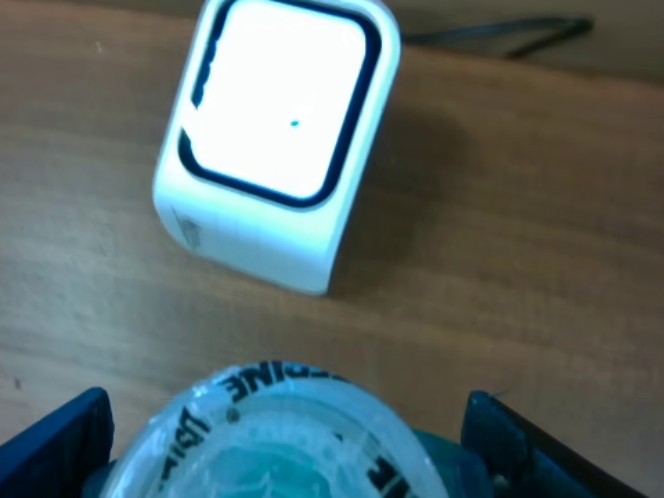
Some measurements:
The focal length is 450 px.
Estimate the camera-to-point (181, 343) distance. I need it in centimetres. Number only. 23.7
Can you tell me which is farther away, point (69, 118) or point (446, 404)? point (69, 118)
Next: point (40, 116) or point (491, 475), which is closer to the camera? point (491, 475)
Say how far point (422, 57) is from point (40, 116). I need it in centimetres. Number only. 25.0
